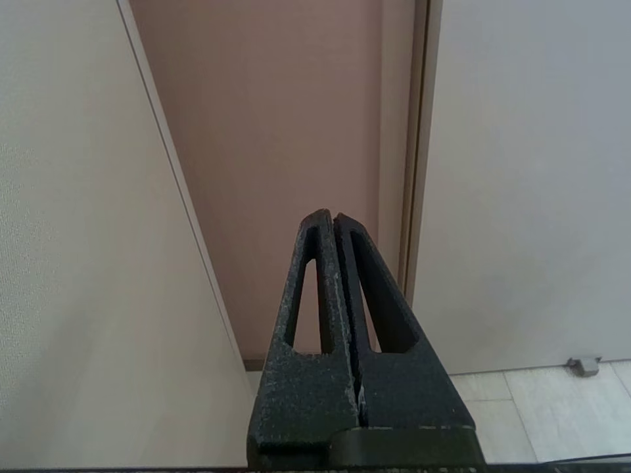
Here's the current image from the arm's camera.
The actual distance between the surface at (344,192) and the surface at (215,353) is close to 289 mm.
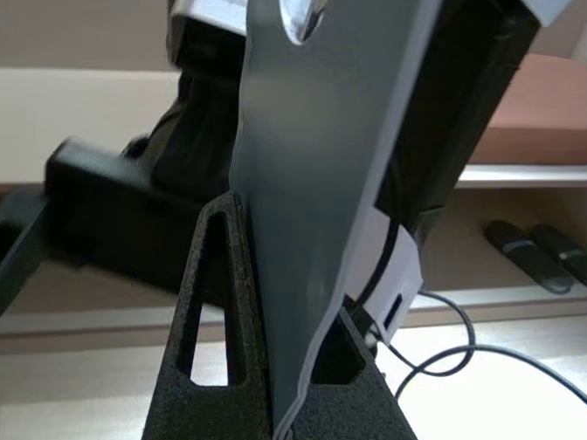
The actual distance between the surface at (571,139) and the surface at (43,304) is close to 1121 mm.
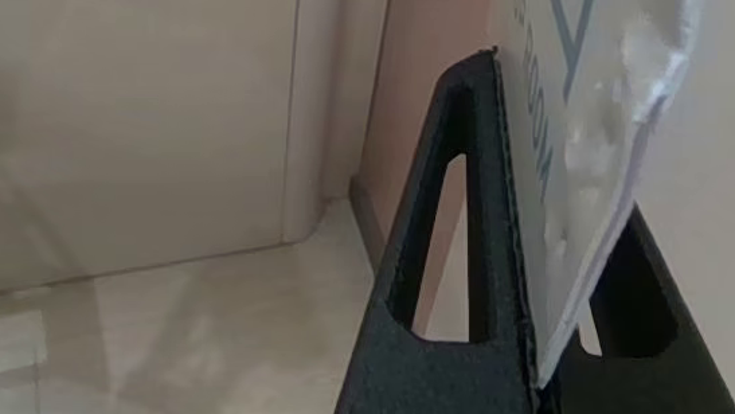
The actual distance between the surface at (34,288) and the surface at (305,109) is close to 370 mm.
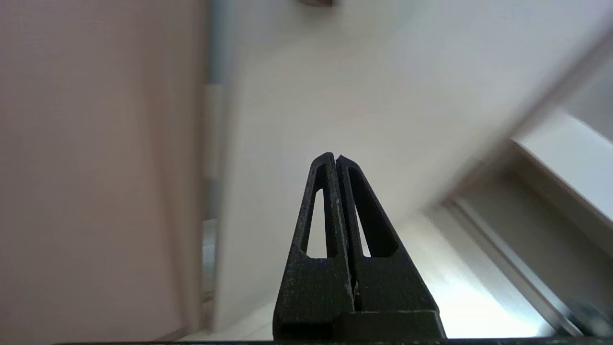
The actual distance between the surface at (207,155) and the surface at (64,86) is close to 144 mm.
